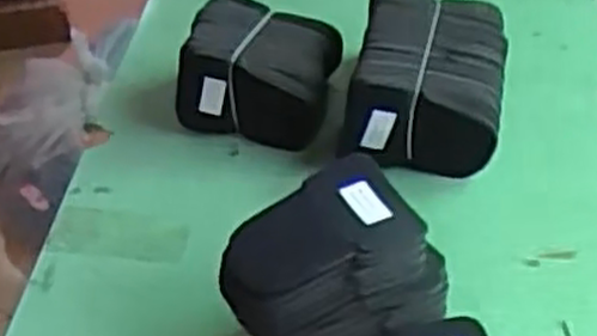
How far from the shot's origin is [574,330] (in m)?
0.709

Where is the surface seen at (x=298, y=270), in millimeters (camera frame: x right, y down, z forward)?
(0, 69, 614)

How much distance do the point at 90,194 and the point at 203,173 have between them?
106 mm

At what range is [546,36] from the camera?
98.8 cm

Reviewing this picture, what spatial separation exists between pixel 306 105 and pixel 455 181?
15.2 centimetres

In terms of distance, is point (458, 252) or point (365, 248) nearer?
point (365, 248)

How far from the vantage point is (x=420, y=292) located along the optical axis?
0.651m

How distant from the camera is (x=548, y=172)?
0.845 metres

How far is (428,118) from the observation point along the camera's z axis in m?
0.804

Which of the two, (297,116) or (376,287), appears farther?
(297,116)

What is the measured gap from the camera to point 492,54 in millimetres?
869

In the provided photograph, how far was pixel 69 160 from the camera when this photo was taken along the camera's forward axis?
1694 mm

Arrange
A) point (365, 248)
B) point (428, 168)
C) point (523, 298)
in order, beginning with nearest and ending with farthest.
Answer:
point (365, 248), point (523, 298), point (428, 168)

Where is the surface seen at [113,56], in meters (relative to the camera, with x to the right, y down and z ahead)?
(-0.369, -0.221, 1.827)

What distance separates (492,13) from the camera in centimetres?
90.4

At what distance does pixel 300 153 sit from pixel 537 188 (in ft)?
0.719

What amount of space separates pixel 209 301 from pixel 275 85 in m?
0.219

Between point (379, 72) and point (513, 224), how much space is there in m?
0.175

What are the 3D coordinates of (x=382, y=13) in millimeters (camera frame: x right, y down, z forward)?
(79, -146, 873)

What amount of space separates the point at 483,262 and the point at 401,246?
16.0 cm

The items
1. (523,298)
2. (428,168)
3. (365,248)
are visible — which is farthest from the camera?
(428,168)

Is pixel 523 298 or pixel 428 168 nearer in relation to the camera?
pixel 523 298

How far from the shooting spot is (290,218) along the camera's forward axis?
0.642 m
